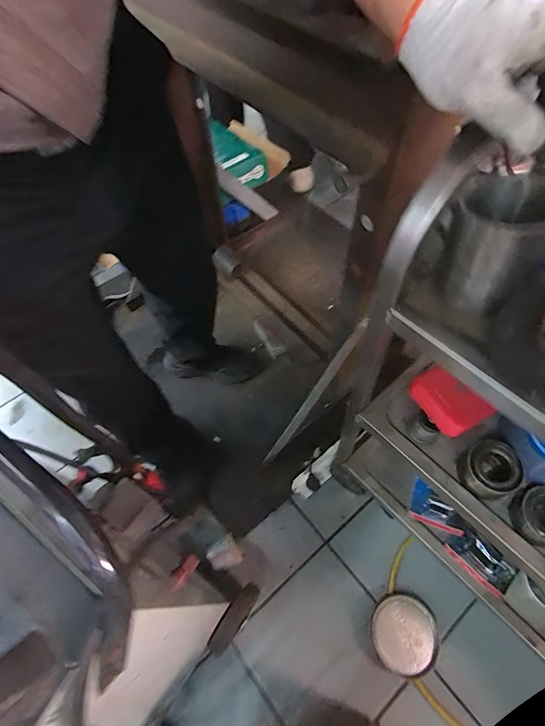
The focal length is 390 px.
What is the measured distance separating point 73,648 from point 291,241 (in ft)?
4.549

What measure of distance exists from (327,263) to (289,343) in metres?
0.425

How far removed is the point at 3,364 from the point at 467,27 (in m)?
0.467

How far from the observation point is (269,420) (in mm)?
1170

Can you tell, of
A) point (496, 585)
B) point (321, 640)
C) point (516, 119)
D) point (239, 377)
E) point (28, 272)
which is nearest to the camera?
point (516, 119)

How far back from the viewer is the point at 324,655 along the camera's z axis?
2.801 feet

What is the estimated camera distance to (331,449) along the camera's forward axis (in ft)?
3.323

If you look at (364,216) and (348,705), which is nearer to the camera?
(364,216)

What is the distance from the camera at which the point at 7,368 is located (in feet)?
1.245

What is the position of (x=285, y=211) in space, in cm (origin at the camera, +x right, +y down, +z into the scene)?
(5.0, -59.3, 151.8)

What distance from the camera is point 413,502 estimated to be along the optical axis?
0.828 m

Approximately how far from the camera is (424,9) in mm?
275

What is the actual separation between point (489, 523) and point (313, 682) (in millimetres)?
563

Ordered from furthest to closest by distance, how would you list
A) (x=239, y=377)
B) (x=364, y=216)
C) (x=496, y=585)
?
(x=239, y=377) > (x=496, y=585) > (x=364, y=216)

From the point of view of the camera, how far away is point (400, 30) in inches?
11.36

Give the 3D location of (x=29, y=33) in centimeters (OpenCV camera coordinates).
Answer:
(-16.4, -22.3, 26.2)

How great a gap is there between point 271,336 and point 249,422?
0.897 feet

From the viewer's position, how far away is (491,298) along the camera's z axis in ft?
1.222

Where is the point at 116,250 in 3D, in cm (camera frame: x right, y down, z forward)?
(-25.1, -18.1, 62.3)

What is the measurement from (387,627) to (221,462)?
55.0cm

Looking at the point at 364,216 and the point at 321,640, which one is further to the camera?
the point at 321,640

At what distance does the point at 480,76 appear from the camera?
0.857 ft
